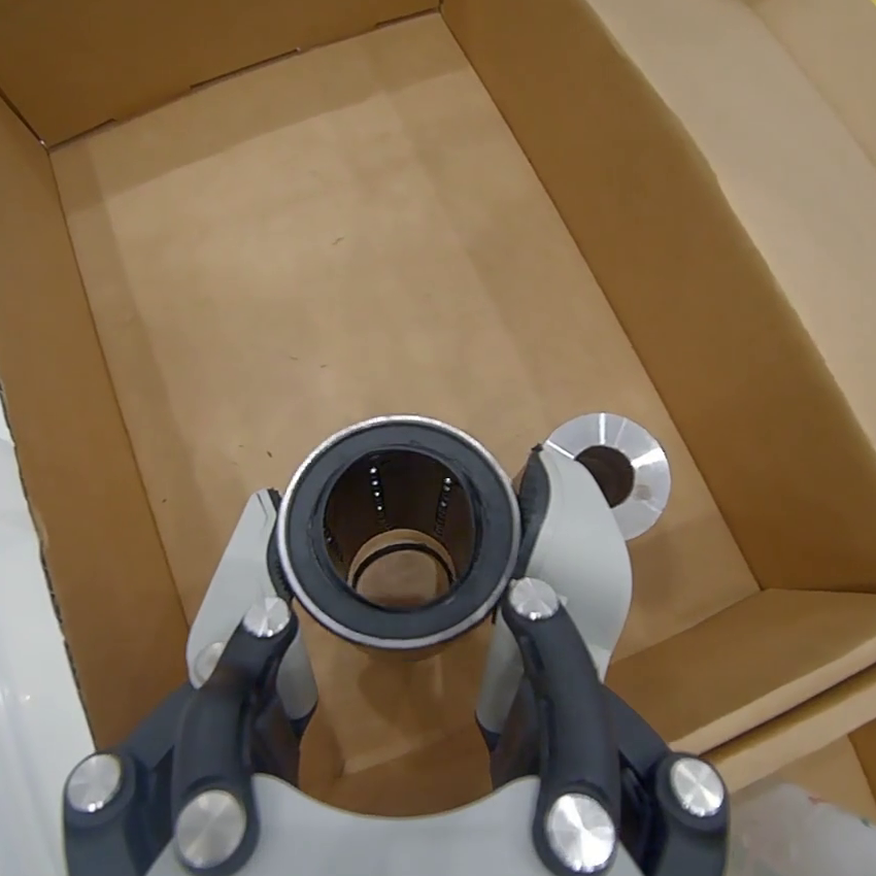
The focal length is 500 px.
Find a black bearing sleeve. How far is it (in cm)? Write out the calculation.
Pixel: (496, 528)
Edge pixels: (351, 641), (447, 425)
Apparent size = sqrt((447 - 351)^2 + (641 - 425)^2) = 236 px
Actual size ≈ 5.2 cm
Depth = focal length * actual size / apparent size = 500 * 5.2 / 236 = 11.0 cm
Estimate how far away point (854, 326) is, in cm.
13.7
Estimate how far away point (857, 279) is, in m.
0.148
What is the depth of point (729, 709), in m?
0.113
